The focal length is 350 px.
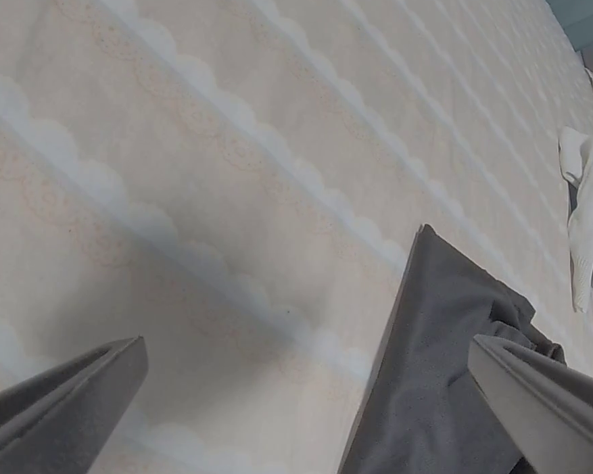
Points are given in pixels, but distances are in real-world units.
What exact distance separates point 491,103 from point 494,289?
0.805 feet

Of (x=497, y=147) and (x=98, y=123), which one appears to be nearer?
(x=98, y=123)

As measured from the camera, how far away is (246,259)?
6.97 inches

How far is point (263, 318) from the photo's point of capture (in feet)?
0.587

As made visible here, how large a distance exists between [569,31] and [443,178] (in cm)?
160.2

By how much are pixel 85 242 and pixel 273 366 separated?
4.23 inches

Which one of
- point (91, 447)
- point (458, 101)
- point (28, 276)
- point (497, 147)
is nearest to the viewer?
point (91, 447)

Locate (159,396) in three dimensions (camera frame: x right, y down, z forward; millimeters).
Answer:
(-59, 71, 145)

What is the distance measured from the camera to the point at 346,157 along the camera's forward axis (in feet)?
0.733

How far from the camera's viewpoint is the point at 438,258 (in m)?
0.242

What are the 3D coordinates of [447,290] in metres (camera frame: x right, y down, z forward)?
(0.105, 0.040, 0.238)

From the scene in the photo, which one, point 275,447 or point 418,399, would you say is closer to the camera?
point 275,447

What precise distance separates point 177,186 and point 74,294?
0.066m

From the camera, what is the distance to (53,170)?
12.8cm

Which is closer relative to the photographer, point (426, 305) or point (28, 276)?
point (28, 276)

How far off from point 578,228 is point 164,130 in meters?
0.607

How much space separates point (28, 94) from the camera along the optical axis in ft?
0.397

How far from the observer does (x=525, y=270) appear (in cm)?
36.8

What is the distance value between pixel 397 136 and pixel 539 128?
0.385 meters

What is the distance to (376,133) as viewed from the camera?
0.797 feet

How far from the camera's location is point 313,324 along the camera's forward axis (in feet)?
0.644

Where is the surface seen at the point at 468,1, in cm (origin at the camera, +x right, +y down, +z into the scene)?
(24.6, -32.5, 39.2)

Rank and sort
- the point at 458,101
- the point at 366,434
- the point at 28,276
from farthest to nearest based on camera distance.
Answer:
the point at 458,101
the point at 366,434
the point at 28,276
